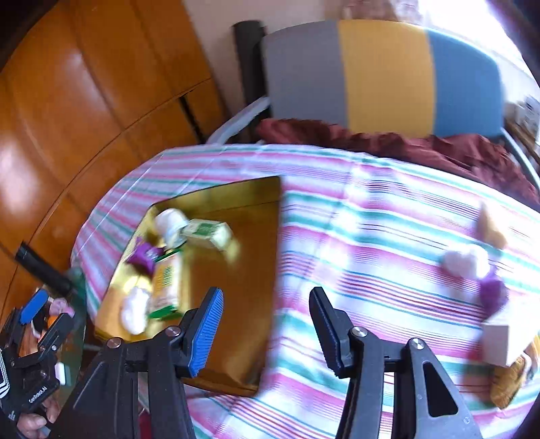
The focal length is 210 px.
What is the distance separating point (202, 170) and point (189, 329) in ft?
1.54

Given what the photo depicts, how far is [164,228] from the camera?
32.1cm

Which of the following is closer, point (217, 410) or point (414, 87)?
point (217, 410)

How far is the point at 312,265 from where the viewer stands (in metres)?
0.24

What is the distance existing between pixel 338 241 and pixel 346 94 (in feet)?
2.43

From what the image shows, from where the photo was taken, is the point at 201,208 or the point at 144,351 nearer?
the point at 144,351

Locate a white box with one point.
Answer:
(503, 341)

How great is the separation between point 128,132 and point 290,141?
2.570 ft

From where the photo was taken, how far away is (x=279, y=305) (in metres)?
0.23

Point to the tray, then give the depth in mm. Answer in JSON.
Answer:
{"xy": [256, 304], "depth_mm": 236}

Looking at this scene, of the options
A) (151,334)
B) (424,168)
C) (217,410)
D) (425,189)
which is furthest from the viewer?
(424,168)

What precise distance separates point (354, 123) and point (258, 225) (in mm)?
728

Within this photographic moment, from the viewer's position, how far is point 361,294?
207mm

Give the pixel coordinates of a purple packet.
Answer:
[494, 292]

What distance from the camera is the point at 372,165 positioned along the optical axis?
0.33 meters

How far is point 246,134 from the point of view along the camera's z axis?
0.84m

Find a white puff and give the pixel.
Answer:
(467,261)

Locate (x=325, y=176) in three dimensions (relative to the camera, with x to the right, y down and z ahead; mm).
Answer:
(104, -104, 341)

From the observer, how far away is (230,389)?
0.455 feet

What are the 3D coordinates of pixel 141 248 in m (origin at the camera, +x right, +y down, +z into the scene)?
(-0.211, 0.022, 0.310)

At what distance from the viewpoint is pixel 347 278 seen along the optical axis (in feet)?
0.74
